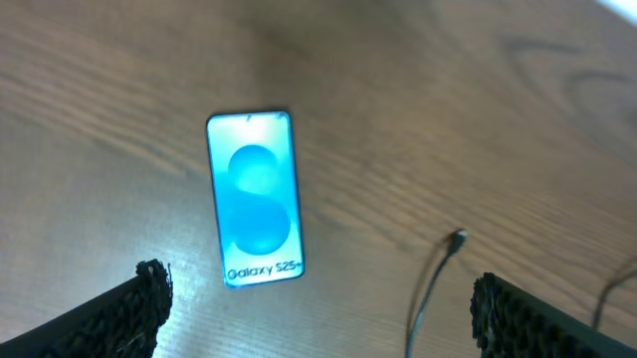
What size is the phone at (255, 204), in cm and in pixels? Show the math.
Real span ≈ 15.9 cm
Endpoints: (247, 113), (263, 283)
Span in the image = √((263 − 247)² + (283 − 113)²) = 171 px
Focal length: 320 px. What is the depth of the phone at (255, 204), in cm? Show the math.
Distance from the camera = focal length × real span / span in the image = 320 × 15.9 / 171 = 29.8 cm
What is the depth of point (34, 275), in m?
0.270
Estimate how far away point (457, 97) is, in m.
0.341
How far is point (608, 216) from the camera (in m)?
0.398
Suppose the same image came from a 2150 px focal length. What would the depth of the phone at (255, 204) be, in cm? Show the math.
Distance from the camera = focal length × real span / span in the image = 2150 × 15.9 / 171 = 199.9 cm
